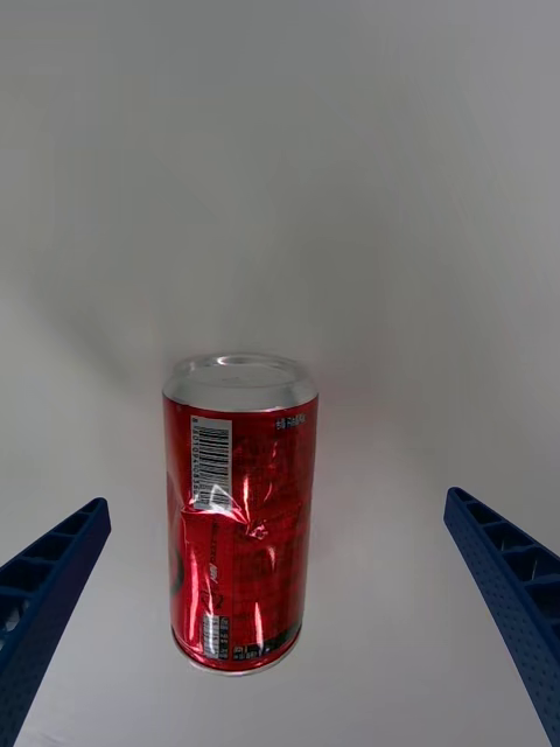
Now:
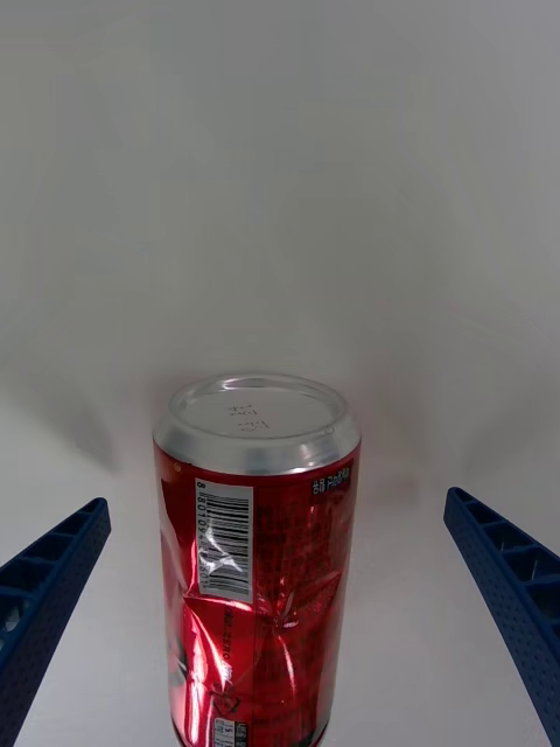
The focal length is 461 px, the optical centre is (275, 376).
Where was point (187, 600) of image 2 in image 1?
[184, 515]
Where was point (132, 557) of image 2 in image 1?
[141, 508]
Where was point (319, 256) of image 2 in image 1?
[290, 260]
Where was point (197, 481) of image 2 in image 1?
[192, 417]
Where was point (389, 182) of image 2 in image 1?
[342, 205]
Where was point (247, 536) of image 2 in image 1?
[228, 459]
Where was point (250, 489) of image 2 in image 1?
[229, 422]
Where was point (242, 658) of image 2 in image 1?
[224, 561]
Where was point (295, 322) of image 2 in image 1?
[273, 312]
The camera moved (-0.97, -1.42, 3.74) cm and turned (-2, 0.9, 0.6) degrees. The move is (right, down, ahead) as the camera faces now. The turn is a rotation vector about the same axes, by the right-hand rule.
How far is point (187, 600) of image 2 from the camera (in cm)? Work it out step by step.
Match in image 1: (184, 515)
Lens distortion: small
With the camera's turn undone = (184, 515) rotated by (2, -0.9, -0.6) degrees = (179, 499)
Shift in y = 499 - 600 = -101 px
Pixels from centre = 499 - 376 = 123 px
Depth = (focal length × move down - pixels from centre × move ahead) / shift = (461 × (-1.42) - 123 × 3.74) / (-101) = (-654.62 - 460.02) / (-101) = -1114.64 / (-101) = 11.0 cm
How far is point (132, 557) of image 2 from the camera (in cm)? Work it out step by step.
Match in image 1: (141, 508)
Lens distortion: small
With the camera's turn undone = (141, 508) rotated by (2, -0.9, -0.6) degrees = (136, 493)
Shift in y = 493 - 557 = -64 px
Pixels from centre = 493 - 376 = 117 px
Depth = (focal length × move down - pixels from centre × move ahead) / shift = (461 × (-1.42) - 117 × 3.74) / (-64) = (-654.62 - 437.58) / (-64) = -1092.2 / (-64) = 17.1 cm
